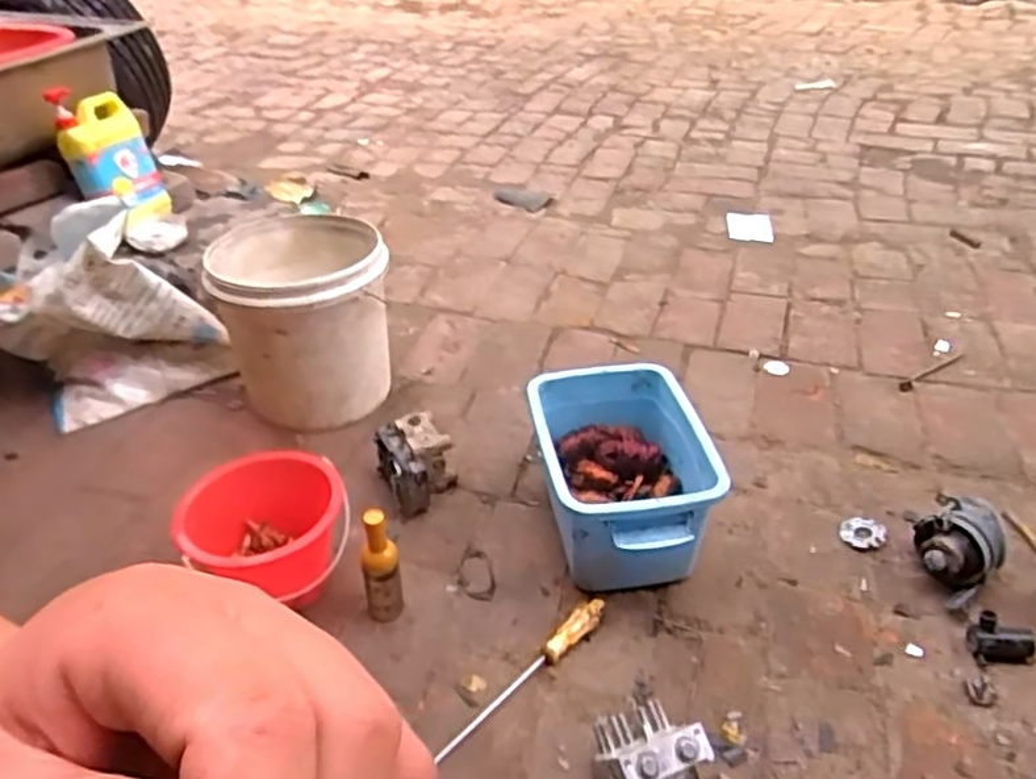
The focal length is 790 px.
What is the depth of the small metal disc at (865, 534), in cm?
100.6
